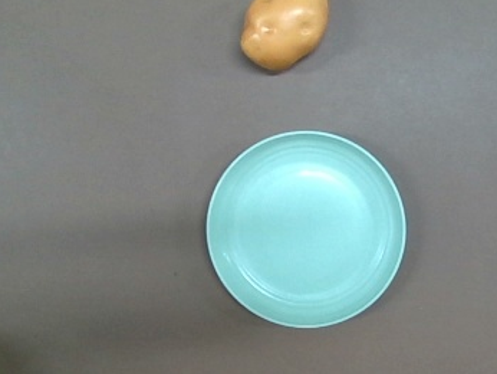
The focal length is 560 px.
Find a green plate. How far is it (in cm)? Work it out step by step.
Position in the image: (306, 229)
Endpoints: (206, 229), (405, 229)
Size in the image = 405 - 206 = 199 px
Actual size ≈ 20.0 cm
Depth = focal length · actual size / size in the image = 560 · 20.0 / 199 = 56.3 cm
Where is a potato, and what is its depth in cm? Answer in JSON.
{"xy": [286, 22], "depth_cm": 49.2}
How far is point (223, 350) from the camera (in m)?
0.603
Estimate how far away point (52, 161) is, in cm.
56.3
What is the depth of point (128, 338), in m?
0.599
